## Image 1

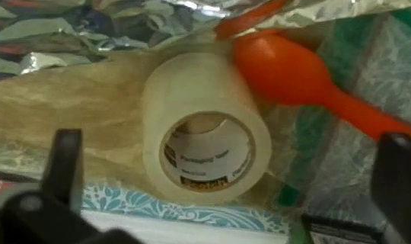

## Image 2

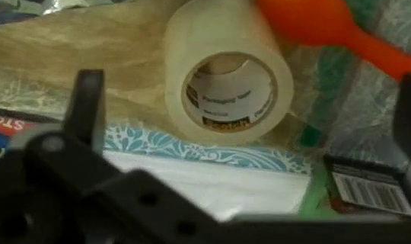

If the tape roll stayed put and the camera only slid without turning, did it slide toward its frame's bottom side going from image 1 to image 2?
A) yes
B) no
A) yes
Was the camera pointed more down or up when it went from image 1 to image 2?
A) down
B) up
A) down
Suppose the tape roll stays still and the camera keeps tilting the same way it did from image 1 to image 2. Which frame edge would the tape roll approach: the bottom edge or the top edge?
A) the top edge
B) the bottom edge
A) the top edge
